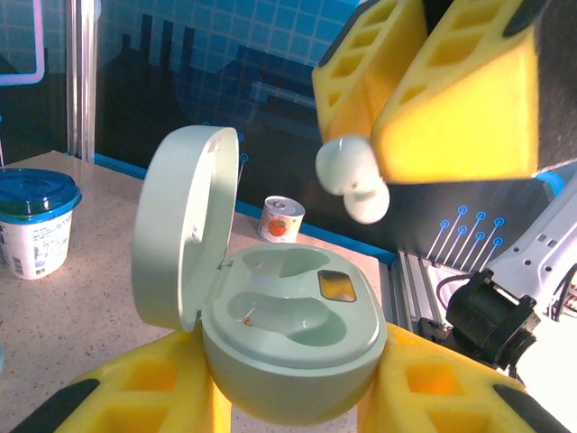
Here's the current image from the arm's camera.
the tiny pale seated earbud measured width (centimeters): 1.3
the tiny pale seated earbud at (347, 169) / the lid at (34, 196) distance (centimeters): 42.5
camera-nearest of the lid at (34, 196) and the tiny pale seated earbud: tiny pale seated earbud
the charging case distance from lens (centimeters): 7.8
